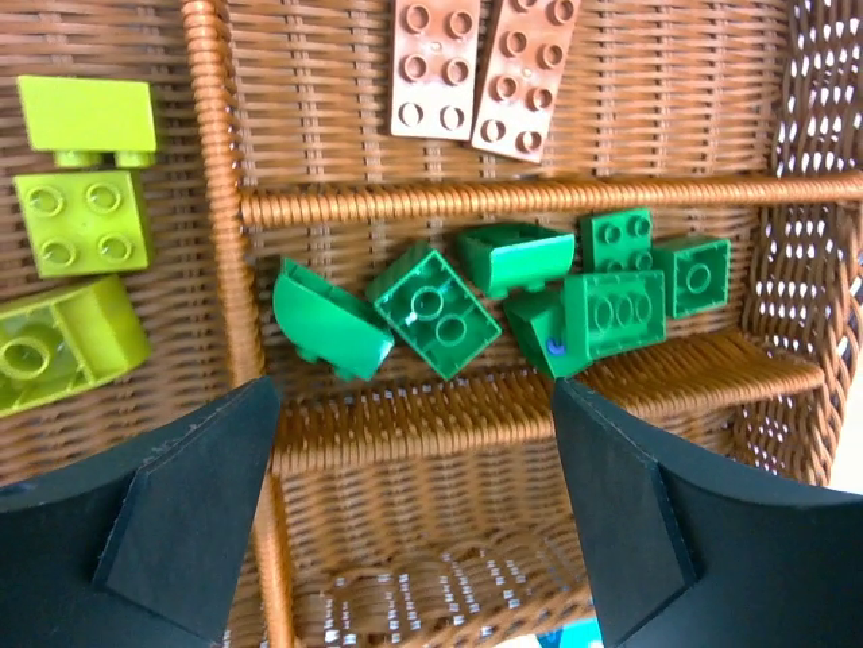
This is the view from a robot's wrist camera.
Once the photo is flipped top to bottom, which side of the frame holds the green lego at 73,338, right or left?
left
For someone facing the camera, would it be right to tell them the small green plastic brick at 421,296 is on their left compared to the green lego at 73,338?
yes
